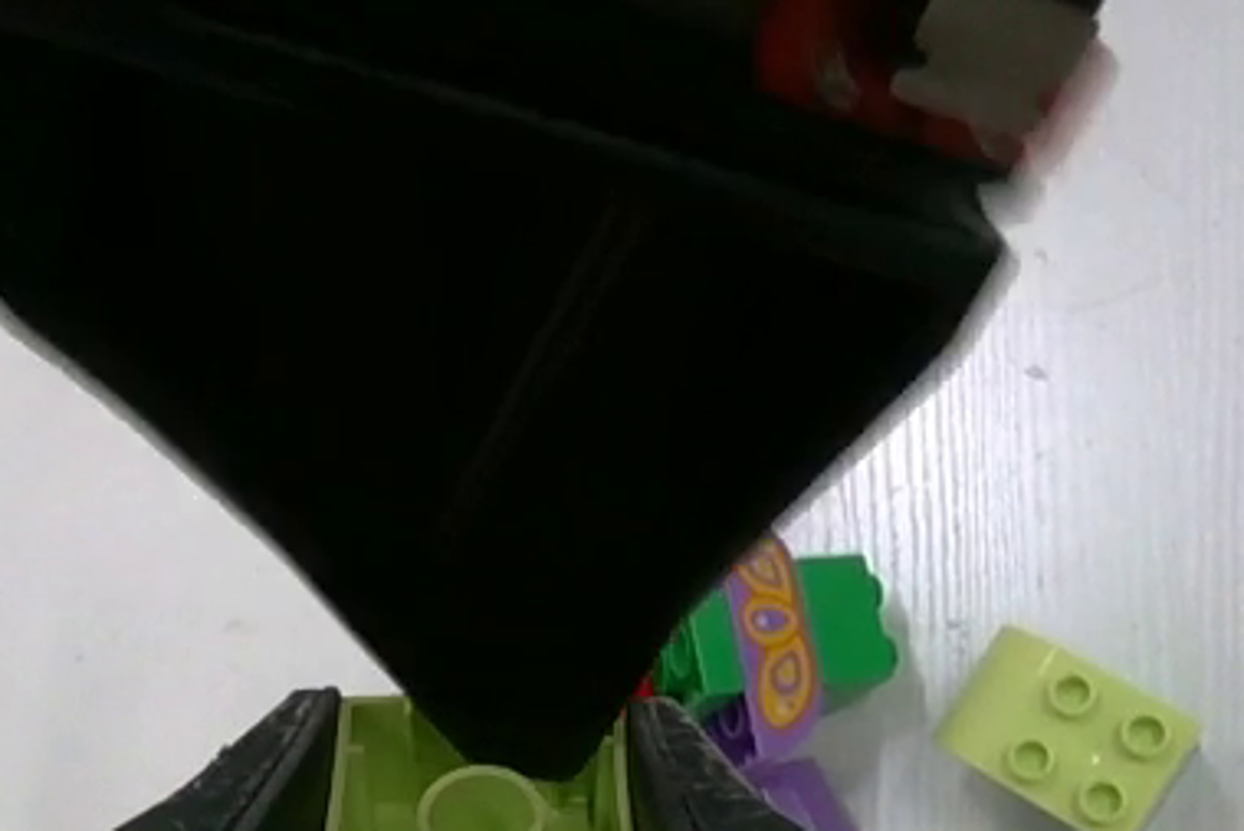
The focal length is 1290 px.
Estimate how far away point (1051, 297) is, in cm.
32.7
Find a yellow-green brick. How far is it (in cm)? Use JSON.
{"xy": [1051, 727], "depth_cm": 26.8}
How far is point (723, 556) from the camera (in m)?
0.100
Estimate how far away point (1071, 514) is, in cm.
31.3
